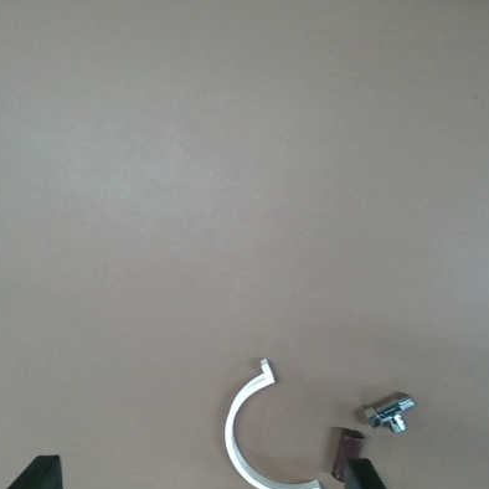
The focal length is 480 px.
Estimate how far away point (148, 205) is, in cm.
61.3
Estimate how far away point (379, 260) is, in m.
0.59
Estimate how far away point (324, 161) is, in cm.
58.6
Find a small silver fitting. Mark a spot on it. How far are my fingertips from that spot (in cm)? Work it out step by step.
Where the fingertips would meet: at (203, 485), depth ~ 16.4 cm
Small silver fitting: at (385, 412), depth ~ 59.4 cm
Forward = object depth - fingertip depth = 59.4 - 16.4 = 43.0 cm
Right of the fingertips ~ 19.8 cm
Down from the fingertips ~ 7.3 cm
Straight-line distance = sqrt(forward**2 + right**2 + down**2) = sqrt(43.0**2 + 19.8**2 + 7.3**2) = 47.9 cm
